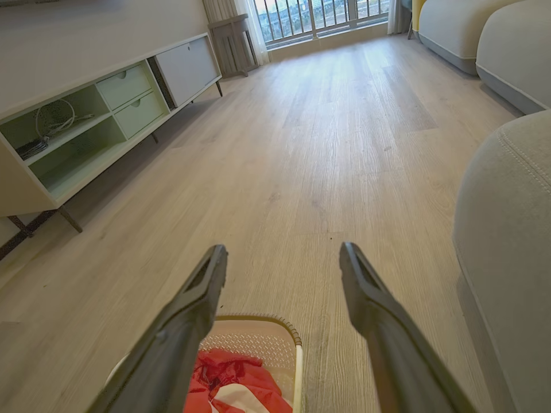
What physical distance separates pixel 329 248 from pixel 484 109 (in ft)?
3.35

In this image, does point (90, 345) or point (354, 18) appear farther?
point (354, 18)

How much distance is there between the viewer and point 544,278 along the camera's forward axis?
0.895 ft

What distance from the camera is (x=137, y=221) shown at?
120.5 centimetres

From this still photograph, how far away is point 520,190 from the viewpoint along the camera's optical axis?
32.7 centimetres

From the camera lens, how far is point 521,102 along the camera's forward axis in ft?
3.34

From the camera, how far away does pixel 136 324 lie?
752mm

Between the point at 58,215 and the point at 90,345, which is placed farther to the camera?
the point at 58,215

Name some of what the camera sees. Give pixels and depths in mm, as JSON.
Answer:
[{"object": "low pale cabinet", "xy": [57, 138], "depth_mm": 1203}, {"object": "basket", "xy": [264, 345], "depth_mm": 505}, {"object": "clothing", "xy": [236, 378], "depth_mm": 516}]

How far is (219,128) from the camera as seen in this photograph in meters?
1.93

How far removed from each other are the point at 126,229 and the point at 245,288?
681mm

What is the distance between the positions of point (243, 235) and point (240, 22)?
301.1 cm

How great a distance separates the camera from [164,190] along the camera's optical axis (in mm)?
1372

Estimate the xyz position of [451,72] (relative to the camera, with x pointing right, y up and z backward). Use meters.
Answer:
(1.054, 0.801, -1.657)

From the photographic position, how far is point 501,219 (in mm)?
351

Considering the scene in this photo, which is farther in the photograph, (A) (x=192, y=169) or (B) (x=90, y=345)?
(A) (x=192, y=169)

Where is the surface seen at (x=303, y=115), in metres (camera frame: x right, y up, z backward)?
(0.173, 0.553, -1.719)

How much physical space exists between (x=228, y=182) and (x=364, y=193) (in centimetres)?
60.1
